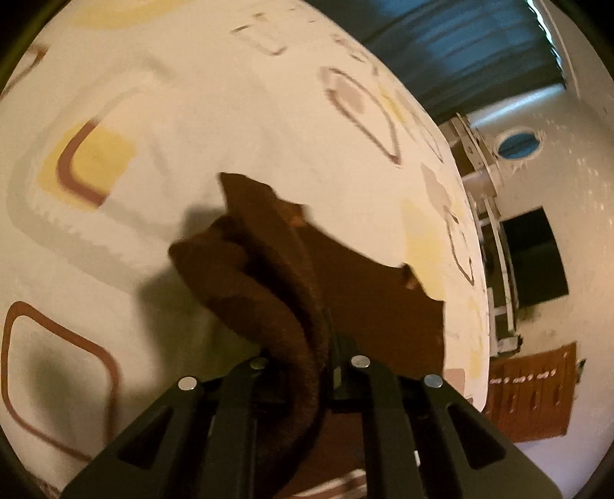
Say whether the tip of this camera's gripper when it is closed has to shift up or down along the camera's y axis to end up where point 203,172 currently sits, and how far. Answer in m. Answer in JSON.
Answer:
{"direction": "up", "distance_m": 0.108}

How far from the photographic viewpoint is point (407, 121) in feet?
2.272

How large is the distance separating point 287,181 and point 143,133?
0.155m

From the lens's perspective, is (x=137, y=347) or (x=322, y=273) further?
(x=322, y=273)

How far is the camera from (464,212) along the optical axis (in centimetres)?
84.9

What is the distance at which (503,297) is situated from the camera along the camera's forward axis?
131.2cm

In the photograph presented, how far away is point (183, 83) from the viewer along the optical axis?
0.180 meters

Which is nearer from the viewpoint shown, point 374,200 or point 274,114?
point 274,114

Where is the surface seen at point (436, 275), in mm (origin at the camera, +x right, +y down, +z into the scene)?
(258, 35, 430)

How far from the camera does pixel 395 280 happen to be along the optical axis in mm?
303

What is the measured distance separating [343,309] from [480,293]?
77.7 centimetres

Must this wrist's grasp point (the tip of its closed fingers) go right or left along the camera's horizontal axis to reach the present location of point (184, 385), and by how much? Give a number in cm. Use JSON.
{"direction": "left", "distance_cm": 4.3}

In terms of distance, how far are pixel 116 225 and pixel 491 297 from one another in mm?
1959

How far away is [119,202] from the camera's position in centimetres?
12.7

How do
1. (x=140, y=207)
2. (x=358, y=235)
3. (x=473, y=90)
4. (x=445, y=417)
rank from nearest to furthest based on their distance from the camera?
(x=445, y=417) < (x=140, y=207) < (x=358, y=235) < (x=473, y=90)

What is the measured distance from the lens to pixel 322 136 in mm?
305

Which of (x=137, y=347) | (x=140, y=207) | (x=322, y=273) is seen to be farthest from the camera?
(x=322, y=273)

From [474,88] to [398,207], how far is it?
2.940 metres

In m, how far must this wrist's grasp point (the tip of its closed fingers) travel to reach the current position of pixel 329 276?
0.101

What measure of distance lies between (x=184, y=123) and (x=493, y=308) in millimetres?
1932

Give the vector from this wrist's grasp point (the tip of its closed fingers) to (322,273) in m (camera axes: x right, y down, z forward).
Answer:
(0.013, -0.020, 0.092)

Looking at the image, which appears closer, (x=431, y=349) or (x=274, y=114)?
(x=274, y=114)

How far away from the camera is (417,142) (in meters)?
0.660

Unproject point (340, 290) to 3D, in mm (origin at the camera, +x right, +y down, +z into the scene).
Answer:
(31, 33, 233)

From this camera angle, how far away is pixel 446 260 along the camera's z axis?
0.498 metres

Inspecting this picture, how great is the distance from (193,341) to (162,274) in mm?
51

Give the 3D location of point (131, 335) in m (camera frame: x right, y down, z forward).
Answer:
(-0.114, 0.050, 0.114)
